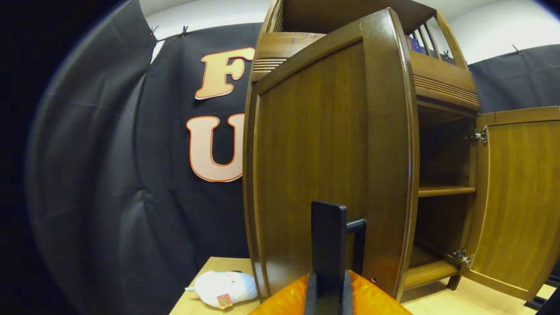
> Are the camera and pixel (298, 59) separated by more than 30 cm?
No
> What's the distance from my viewpoint to pixel (295, 313), in cm?
Approximately 7.2 cm
> Estimate the distance between the camera and pixel (439, 314). Measure in cm.
Approximately 24.9 cm
> I need to know which is nearer the camera, pixel (283, 155) or pixel (474, 142).
Pixel (283, 155)
> What's the 3D distance pixel (474, 142) to pixel (295, 313), in cm?
Approximately 55.9 cm
> Please tell me the depth of pixel (351, 126) as seen from the camera. Measure in cm.
Approximately 16.9 cm
